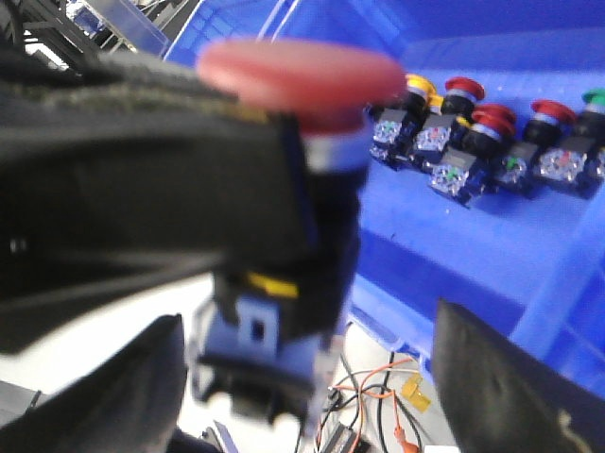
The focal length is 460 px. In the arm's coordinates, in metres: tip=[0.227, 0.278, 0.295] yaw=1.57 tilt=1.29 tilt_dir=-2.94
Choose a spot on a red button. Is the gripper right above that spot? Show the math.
Red button: pixel (316, 80)
Going straight down, the gripper lands at: (311, 343)
Offset right in the picture: about 0.041 m
Offset up in the picture: about 0.002 m
Picture right, in the arm's axes = (cos(yaw), sin(yaw)) = (cos(1.57), sin(1.57)) = (0.001, 1.000)
Picture up, in the arm's axes = (-sin(yaw), cos(yaw)) = (-1.000, 0.001)
Move = offset right * picture right + offset up * picture up = 0.041 * (0.001, 1.000) + 0.002 * (-1.000, 0.001) = (-0.002, 0.041) m
Target = tip + move = (0.227, 0.278) + (-0.002, 0.041) = (0.225, 0.319) m
Distance to move = sqrt((-0.002)^2 + 0.041^2) = 0.041 m
Lined up (within 0.02 m)? 0.041 >= 0.02, so no
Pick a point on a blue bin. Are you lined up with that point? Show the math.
Blue bin: pixel (515, 259)
Going straight down, the gripper lands at: (311, 343)
Offset right in the picture: about 0.034 m
Offset up in the picture: about 0.198 m
Picture right, in the arm's axes = (cos(yaw), sin(yaw)) = (cos(1.57), sin(1.57)) = (0.001, 1.000)
Picture up, in the arm's axes = (-sin(yaw), cos(yaw)) = (-1.000, 0.001)
Move = offset right * picture right + offset up * picture up = 0.034 * (0.001, 1.000) + 0.198 * (-1.000, 0.001) = (-0.198, 0.034) m
Target = tip + move = (0.227, 0.278) + (-0.198, 0.034) = (0.029, 0.312) m
Distance to move = sqrt((-0.198)^2 + 0.034^2) = 0.201 m
Lined up (within 0.02 m)? 0.201 >= 0.02, so no
